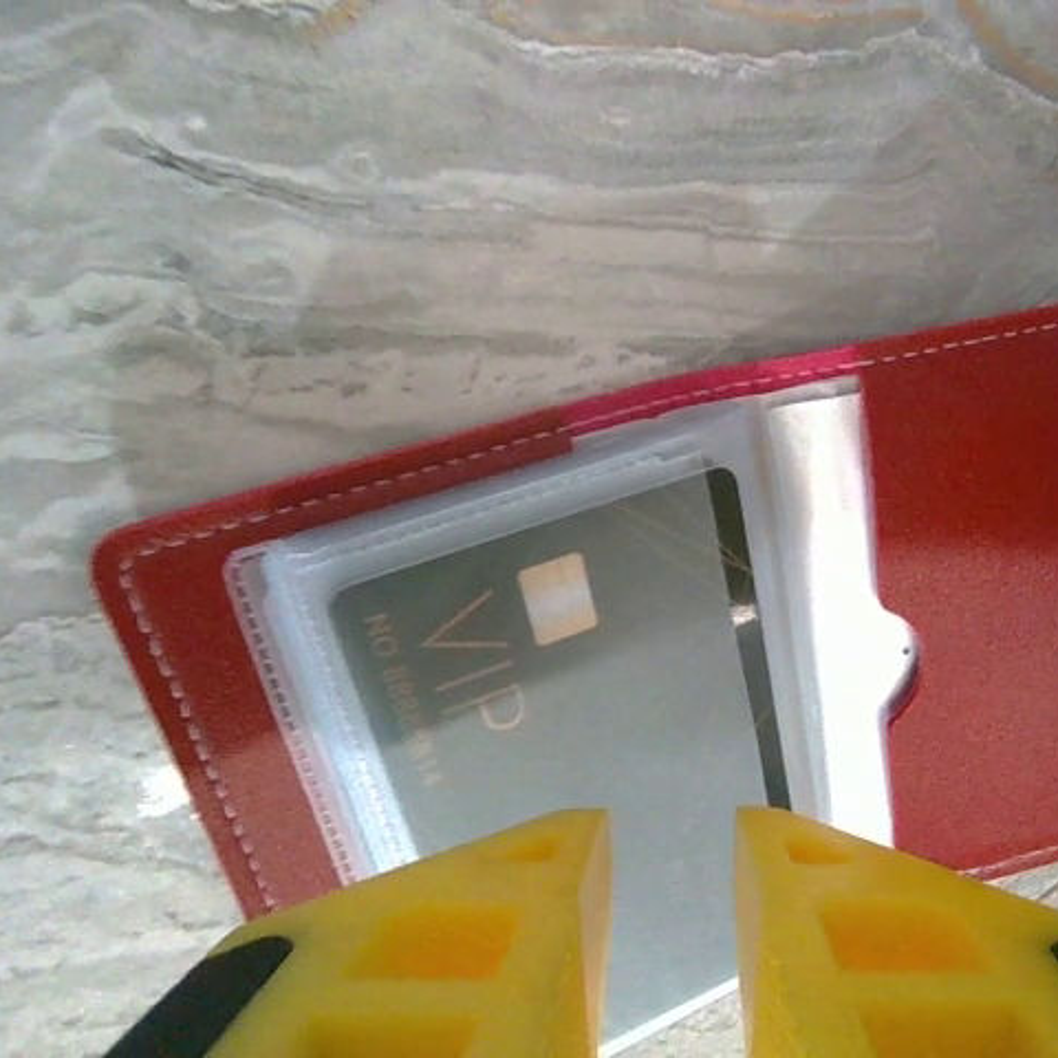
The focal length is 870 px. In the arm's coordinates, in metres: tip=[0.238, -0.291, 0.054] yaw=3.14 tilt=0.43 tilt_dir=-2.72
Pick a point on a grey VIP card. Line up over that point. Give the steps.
Grey VIP card: at (567, 662)
Spot straight below the gripper: (588, 731)
Offset right in the image: about -0.003 m
Offset up in the image: about 0.011 m
Image right, in the arm's axes = (cos(yaw), sin(yaw)) = (cos(3.14), sin(3.14)) = (-1.000, 0.002)
Image up, in the arm's axes = (-sin(yaw), cos(yaw)) = (-0.002, -1.000)
Move = offset right * image right + offset up * image up = -0.003 * (-1.000, 0.002) + 0.011 * (-0.002, -1.000) = (0.003, -0.011) m
Goal = tip + move = (0.238, -0.291) + (0.003, -0.011) = (0.241, -0.302) m
Length of the move = sqrt(0.003^2 + (-0.011)^2) = 0.011 m
Lined up before moving (within 0.02 m)? 0.011 < 0.02, so yes
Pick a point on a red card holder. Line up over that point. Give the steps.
Red card holder: at (1041, 441)
Spot straight below the gripper: (588, 731)
Offset right in the image: about 0.075 m
Offset up in the image: about 0.034 m
Image right, in the arm's axes = (cos(yaw), sin(yaw)) = (cos(3.14), sin(3.14)) = (-1.000, 0.002)
Image up, in the arm's axes = (-sin(yaw), cos(yaw)) = (-0.002, -1.000)
Move = offset right * image right + offset up * image up = 0.075 * (-1.000, 0.002) + 0.034 * (-0.002, -1.000) = (-0.075, -0.034) m
Goal = tip + move = (0.238, -0.291) + (-0.075, -0.034) = (0.163, -0.325) m
Length of the move = sqrt((-0.075)^2 + (-0.034)^2) = 0.082 m
Lined up before moving (within 0.02 m)? 0.082 >= 0.02, so no
